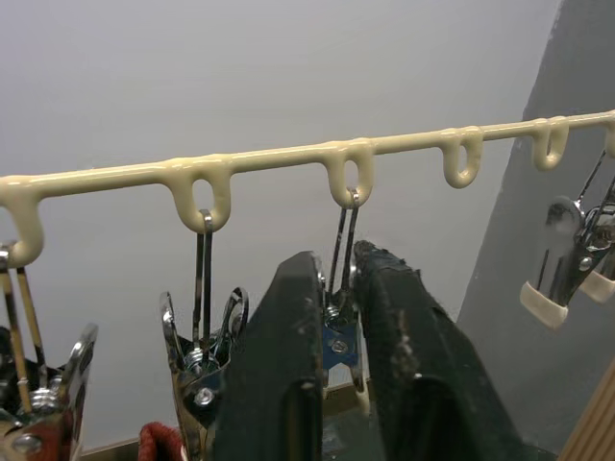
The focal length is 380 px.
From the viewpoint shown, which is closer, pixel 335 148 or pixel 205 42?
pixel 335 148

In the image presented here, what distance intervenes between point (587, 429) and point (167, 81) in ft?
2.446

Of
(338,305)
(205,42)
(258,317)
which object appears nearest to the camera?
(258,317)

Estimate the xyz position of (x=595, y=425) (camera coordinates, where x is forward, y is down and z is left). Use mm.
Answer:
(437, 237, -342)

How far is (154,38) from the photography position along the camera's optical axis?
564 millimetres

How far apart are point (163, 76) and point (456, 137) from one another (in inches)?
22.21

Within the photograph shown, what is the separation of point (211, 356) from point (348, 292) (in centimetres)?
5.0

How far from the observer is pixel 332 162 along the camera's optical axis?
0.368ft

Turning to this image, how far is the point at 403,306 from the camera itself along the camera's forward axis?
7.0 centimetres

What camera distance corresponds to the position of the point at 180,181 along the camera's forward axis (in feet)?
0.363

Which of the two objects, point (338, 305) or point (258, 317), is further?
point (338, 305)

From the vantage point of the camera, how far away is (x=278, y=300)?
0.246 ft

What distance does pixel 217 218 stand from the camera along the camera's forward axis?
0.125 m

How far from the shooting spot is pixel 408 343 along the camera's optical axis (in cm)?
6.2

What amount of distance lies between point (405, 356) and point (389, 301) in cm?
1.3

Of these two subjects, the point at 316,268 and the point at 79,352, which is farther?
the point at 79,352

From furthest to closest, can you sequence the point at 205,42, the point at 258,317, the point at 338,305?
the point at 205,42, the point at 338,305, the point at 258,317

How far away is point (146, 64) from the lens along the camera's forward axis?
572 mm

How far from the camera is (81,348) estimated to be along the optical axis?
5.03 inches

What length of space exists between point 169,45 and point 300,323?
0.621 metres

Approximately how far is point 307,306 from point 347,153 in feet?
0.195

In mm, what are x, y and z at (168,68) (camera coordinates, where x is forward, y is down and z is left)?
(583, -244, 213)

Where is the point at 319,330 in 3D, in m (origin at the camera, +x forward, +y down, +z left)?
(0.067, 0.019, -0.002)
